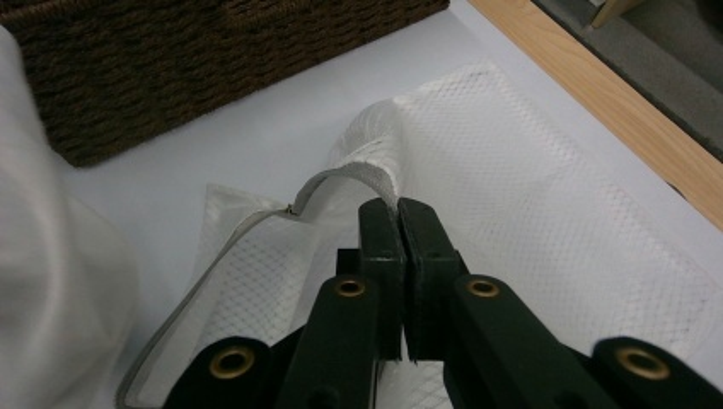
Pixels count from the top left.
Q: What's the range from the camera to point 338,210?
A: 269 millimeters
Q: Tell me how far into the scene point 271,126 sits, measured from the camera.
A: 312 millimeters
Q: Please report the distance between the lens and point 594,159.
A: 311 millimeters
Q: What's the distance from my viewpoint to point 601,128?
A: 330 millimeters
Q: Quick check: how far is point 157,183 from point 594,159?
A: 355 millimeters
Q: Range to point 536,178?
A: 301 millimeters
